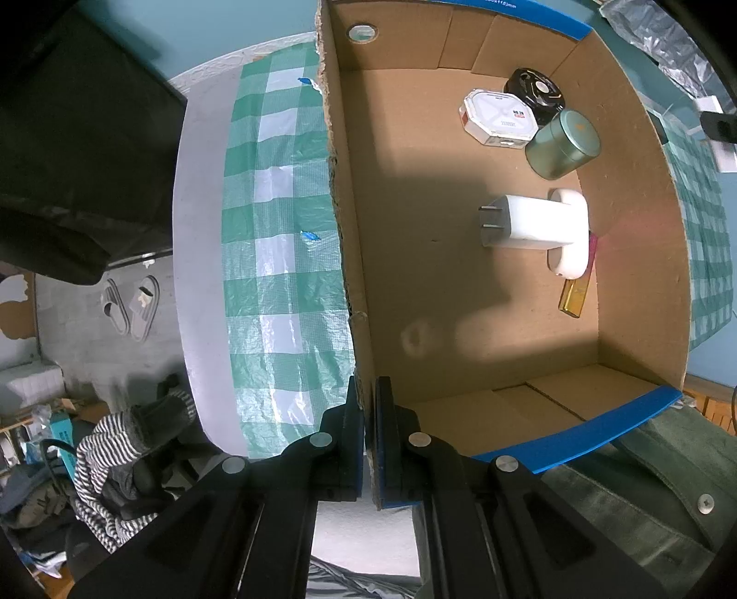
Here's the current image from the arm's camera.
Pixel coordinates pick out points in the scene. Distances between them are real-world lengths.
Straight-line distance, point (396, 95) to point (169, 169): 0.73 metres.
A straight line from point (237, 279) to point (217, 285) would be 0.02 metres long.
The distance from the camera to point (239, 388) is 0.21 metres.
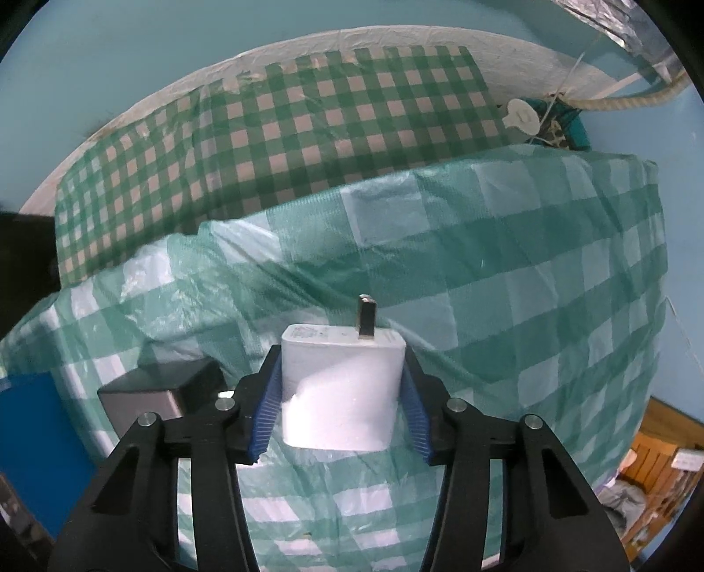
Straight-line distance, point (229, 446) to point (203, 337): 0.08 metres.
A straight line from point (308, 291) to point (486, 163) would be 0.11 metres long.
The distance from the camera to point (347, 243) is 0.12 metres.
